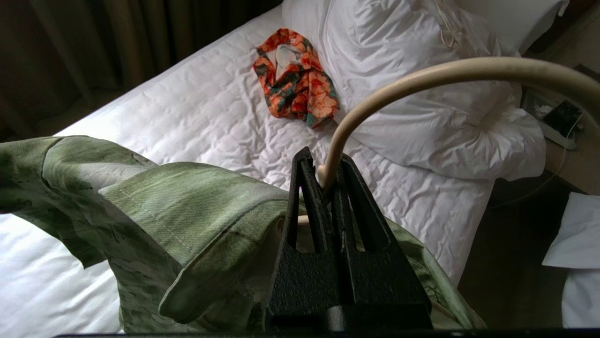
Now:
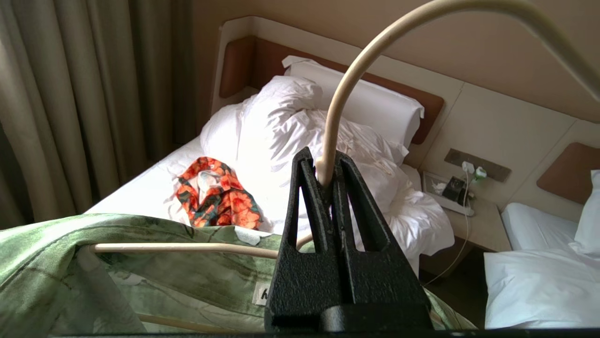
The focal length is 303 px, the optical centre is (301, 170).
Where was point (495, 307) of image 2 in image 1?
[563, 247]
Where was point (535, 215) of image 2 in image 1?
out of view
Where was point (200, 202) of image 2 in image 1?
[277, 77]
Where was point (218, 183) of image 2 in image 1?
[298, 60]
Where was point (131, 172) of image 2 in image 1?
[206, 37]
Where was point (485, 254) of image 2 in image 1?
[572, 194]
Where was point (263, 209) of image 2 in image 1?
[341, 96]
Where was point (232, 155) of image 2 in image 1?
[316, 30]
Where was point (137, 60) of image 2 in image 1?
out of view
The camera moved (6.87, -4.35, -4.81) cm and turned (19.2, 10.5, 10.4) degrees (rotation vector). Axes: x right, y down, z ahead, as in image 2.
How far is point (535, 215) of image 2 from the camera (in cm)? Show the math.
Same point in image 1: out of view, so can't triangulate
Estimated depth ~ 172.3 cm
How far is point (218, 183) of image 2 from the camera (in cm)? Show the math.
Same point in image 1: (298, 60)
Lens distortion: small
With the camera's turn undone = (298, 60) rotated by (-19.2, -10.5, -10.4) degrees = (233, 172)
Shift in x = 233 - 218 = 15 px
Pixels from centre = 233 - 301 = -68 px
Depth = (focal length * move right - pixels from centre * move ahead) / shift = (303 * 6.87 - (-68) * (-4.81)) / 15 = (2081.61 - 327.08) / 15 = 1754.53 / 15 = 117.0 cm
